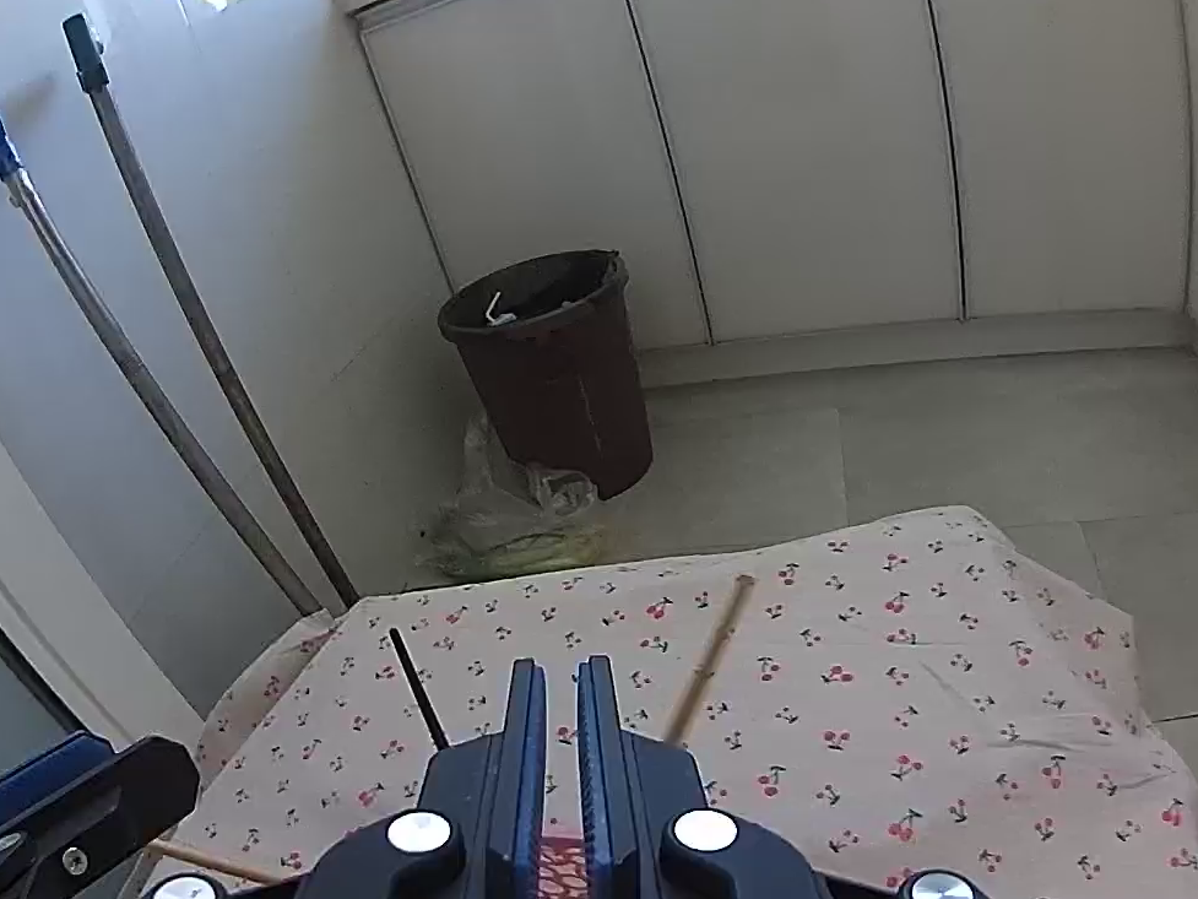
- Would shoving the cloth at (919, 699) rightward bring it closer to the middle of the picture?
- no
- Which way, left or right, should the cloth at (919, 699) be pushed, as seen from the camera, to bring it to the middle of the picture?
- left
